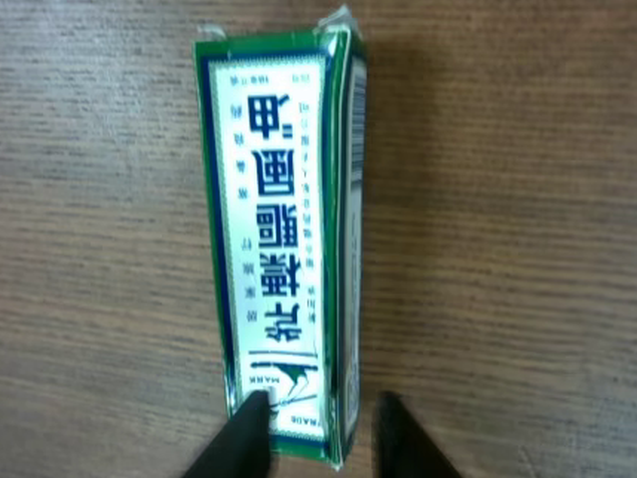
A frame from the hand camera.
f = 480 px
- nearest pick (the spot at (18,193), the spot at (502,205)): the spot at (502,205)
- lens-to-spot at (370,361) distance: 13.2 cm
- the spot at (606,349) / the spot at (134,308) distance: 12.9 cm
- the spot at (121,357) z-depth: 14.9 cm
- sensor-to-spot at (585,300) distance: 11.6 cm
